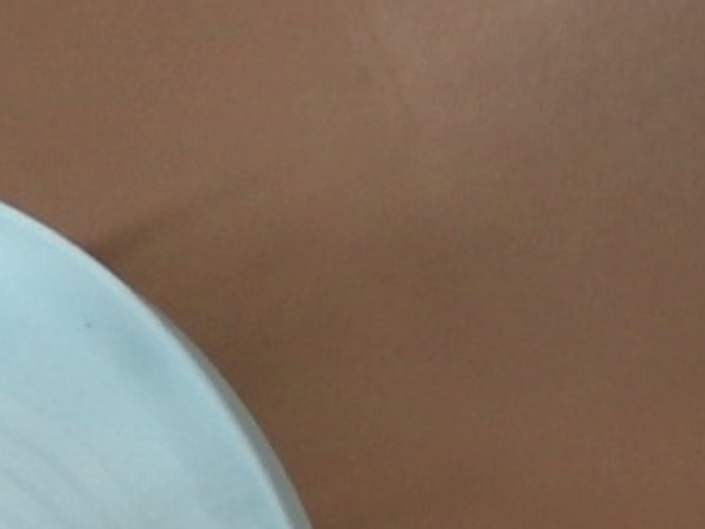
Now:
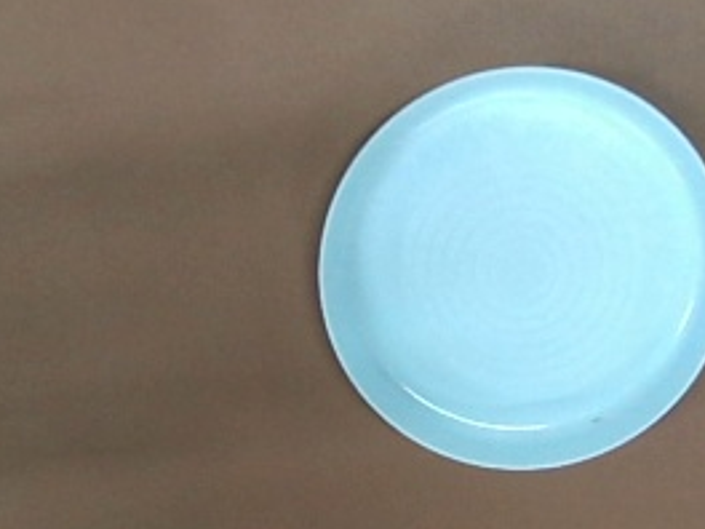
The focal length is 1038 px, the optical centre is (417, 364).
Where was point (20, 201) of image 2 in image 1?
[225, 300]
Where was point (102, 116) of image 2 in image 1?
[287, 192]
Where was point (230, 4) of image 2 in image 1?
[386, 48]
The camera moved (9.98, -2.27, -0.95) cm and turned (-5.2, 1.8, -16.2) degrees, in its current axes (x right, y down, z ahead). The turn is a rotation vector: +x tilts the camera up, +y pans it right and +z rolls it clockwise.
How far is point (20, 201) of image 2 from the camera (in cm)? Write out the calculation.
Match in image 1: (225, 300)
Lens distortion: small
With the camera's turn undone = (225, 300) rotated by (5.2, -1.8, 16.2) degrees = (228, 148)
Disparity in x = 228 - 20 = 208 px
Pixels from centre = 228 - 417 = -189 px
Depth = (focal length * move right - pixels from centre * move ahead) / disparity = (1038 * 9.98 - (-189) * (-0.95)) / 208 = (10359.24 - 179.55) / 208 = 10179.69 / 208 = 48.9 cm
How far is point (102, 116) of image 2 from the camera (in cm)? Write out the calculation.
Match in image 1: (287, 192)
Lens distortion: small
With the camera's turn undone = (287, 192) rotated by (5.2, -1.8, 16.2) degrees = (319, 59)
Disparity in x = 319 - 102 = 217 px
Pixels from centre = 319 - 417 = -98 px
Depth = (focal length * move right - pixels from centre * move ahead) / disparity = (1038 * 9.98 - (-98) * (-0.95)) / 217 = (10359.24 - 93.1) / 217 = 10266.14 / 217 = 47.3 cm
